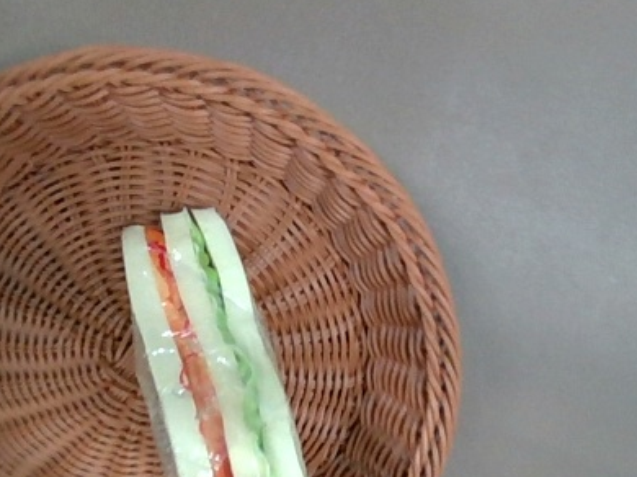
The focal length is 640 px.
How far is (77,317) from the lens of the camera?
0.311 metres

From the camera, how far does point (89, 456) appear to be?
0.323 meters

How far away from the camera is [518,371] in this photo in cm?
34.6

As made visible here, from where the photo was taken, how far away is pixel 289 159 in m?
0.289

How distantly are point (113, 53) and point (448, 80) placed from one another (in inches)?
6.36

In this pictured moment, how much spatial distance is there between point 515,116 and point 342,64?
0.091 metres

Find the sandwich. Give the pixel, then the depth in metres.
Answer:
(214, 381), 0.239 metres

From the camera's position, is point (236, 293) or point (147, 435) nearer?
point (236, 293)

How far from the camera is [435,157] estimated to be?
32.8 centimetres

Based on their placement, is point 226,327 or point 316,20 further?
point 316,20

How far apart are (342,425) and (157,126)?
17.8 centimetres

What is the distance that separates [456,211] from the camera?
33.2cm

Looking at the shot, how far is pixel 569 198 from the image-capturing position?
0.335m

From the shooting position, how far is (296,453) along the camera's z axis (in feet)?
0.766

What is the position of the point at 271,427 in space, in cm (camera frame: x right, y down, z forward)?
(-1.8, 7.1, 23.4)

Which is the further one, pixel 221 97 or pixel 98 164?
pixel 98 164

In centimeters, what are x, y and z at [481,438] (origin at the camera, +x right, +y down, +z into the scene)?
(9.0, 11.1, 35.0)
